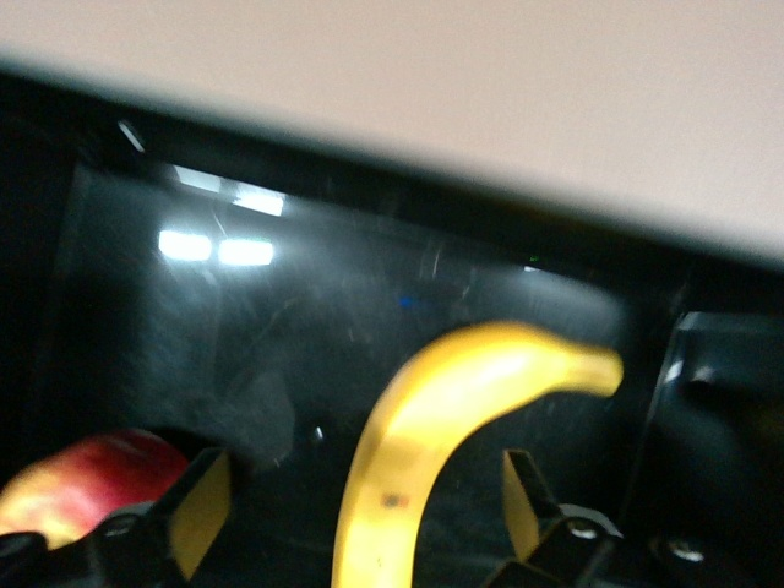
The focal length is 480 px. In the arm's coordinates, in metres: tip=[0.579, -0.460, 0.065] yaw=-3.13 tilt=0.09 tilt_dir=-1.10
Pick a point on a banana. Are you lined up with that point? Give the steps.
Banana: pixel (429, 429)
Where the gripper would land: (373, 452)
Gap right in the picture ~ 0.022 m
Gap up in the picture ~ 0.010 m
Picture right, in the arm's axes = (cos(yaw), sin(yaw)) = (cos(-3.13), sin(-3.13)) = (-1.000, -0.012)
Picture up, in the arm's axes = (-sin(yaw), cos(yaw)) = (0.012, -1.000)
Move = gap right * picture right + gap up * picture up = 0.022 * (-1.000, -0.012) + 0.010 * (0.012, -1.000) = (-0.022, -0.010) m
New position = tip + move = (0.579, -0.460) + (-0.022, -0.010) = (0.557, -0.470) m
Length of the move = sqrt((-0.022)**2 + (-0.010)**2) = 0.024 m
Lined up (within 0.02 m)? 0.024 >= 0.02, so no
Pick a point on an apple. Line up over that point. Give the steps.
Apple: pixel (85, 484)
Where the gripper would land: (373, 452)
Gap right in the picture ~ -0.109 m
Gap up in the picture ~ -0.006 m
Picture right, in the arm's axes = (cos(yaw), sin(yaw)) = (cos(-3.13), sin(-3.13)) = (-1.000, -0.012)
Picture up, in the arm's axes = (-sin(yaw), cos(yaw)) = (0.012, -1.000)
Move = gap right * picture right + gap up * picture up = -0.109 * (-1.000, -0.012) + (-0.006) * (0.012, -1.000) = (0.109, 0.007) m
New position = tip + move = (0.579, -0.460) + (0.109, 0.007) = (0.688, -0.453) m
Length of the move = sqrt(0.109**2 + 0.007**2) = 0.109 m
Lined up already (within 0.02 m)? 0.109 >= 0.02, so no
